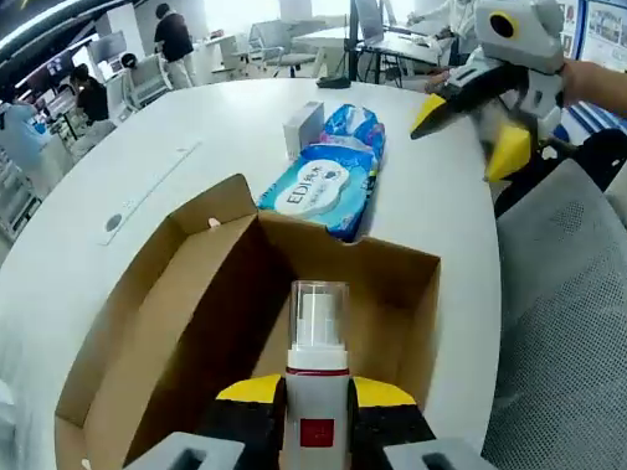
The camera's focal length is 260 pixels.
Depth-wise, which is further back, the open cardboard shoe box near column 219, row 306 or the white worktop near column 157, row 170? The white worktop is the farther one.
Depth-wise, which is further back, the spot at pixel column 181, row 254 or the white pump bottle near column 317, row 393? The spot at pixel column 181, row 254 is the farther one.
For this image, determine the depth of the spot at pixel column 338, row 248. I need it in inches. Somewhere near 8.2 inches.
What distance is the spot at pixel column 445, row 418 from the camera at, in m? Roughly 0.169 metres.
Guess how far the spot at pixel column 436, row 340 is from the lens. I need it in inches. Maybe 8.7 inches.
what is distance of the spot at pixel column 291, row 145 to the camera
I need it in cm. Maybe 40.1 centimetres.
